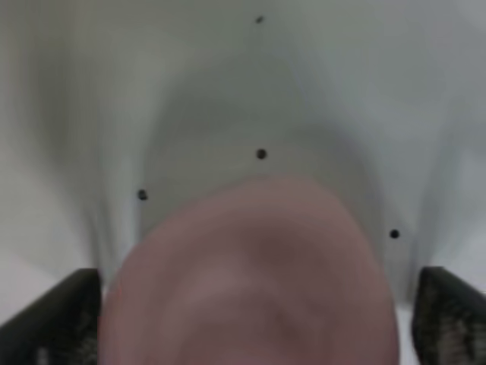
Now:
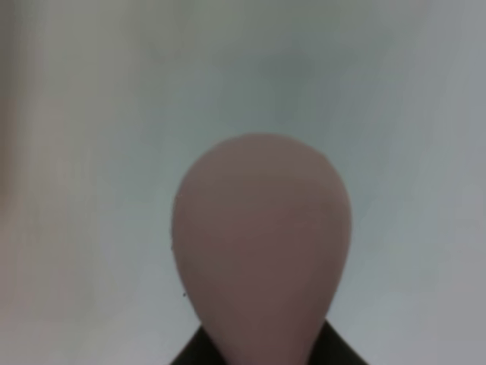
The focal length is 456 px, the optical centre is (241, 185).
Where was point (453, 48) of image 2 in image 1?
out of view
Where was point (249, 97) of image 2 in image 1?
out of view
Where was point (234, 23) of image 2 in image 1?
out of view
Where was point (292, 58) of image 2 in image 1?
out of view
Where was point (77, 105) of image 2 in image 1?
out of view
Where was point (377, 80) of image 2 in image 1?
out of view
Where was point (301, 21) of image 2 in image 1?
out of view
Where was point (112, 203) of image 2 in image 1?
out of view
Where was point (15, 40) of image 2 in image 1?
out of view
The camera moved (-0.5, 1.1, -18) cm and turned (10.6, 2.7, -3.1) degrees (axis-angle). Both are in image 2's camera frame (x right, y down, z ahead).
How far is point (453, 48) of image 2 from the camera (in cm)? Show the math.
In image 1: out of view, so can't triangulate
Depth ≈ 28.4 cm
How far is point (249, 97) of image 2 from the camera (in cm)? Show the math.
In image 1: out of view, so can't triangulate
Depth ≈ 29.0 cm
